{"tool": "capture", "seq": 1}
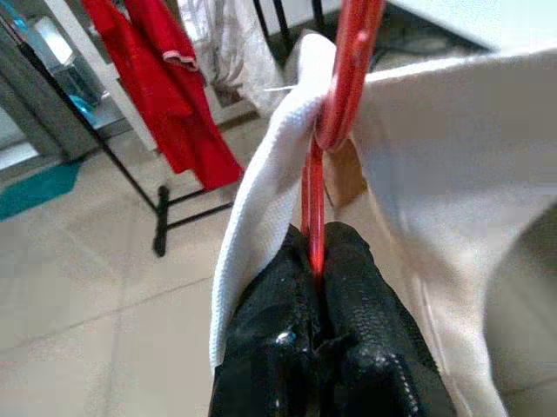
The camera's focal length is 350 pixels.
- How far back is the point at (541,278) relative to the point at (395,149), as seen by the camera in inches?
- 30 inches.
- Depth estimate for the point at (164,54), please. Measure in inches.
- 32 inches.
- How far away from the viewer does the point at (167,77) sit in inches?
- 35 inches.
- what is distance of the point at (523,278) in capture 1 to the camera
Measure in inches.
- 34 inches.
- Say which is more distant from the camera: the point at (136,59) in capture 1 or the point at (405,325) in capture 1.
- The point at (136,59) in capture 1.
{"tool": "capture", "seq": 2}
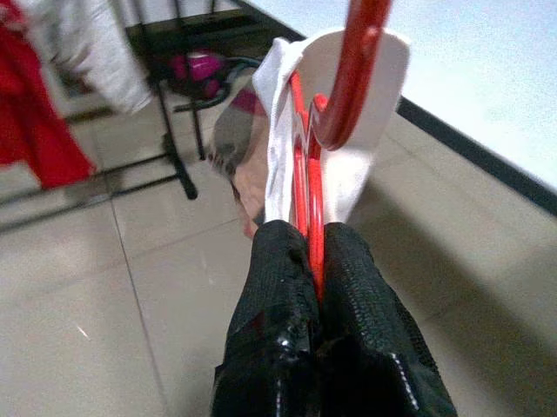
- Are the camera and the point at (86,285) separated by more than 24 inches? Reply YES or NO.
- YES.
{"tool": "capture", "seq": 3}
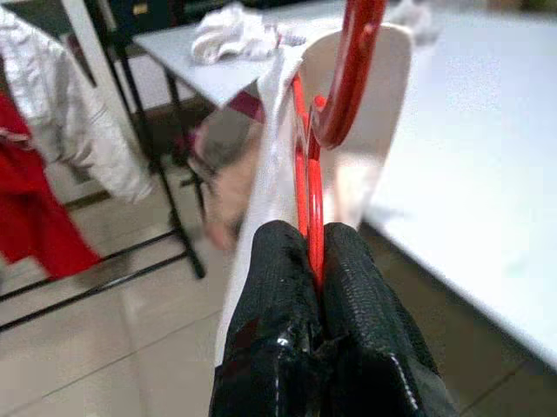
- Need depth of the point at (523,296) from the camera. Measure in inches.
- 7 inches.
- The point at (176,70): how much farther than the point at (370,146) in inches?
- 18 inches.
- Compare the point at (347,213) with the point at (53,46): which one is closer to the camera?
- The point at (347,213).
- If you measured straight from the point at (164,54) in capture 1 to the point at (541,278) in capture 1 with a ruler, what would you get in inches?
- 41 inches.
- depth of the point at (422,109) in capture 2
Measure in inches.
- 10 inches.
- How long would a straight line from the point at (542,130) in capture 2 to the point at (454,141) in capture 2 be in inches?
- 2 inches.
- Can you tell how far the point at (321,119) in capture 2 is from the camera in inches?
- 3 inches.
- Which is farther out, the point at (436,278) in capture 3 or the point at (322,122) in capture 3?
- The point at (436,278) in capture 3.
